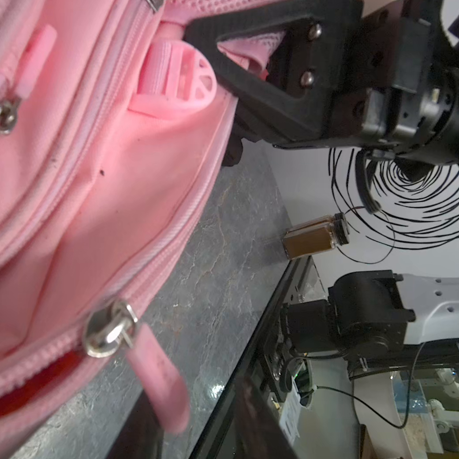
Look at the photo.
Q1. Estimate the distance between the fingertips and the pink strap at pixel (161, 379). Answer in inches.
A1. That's about 1 in.

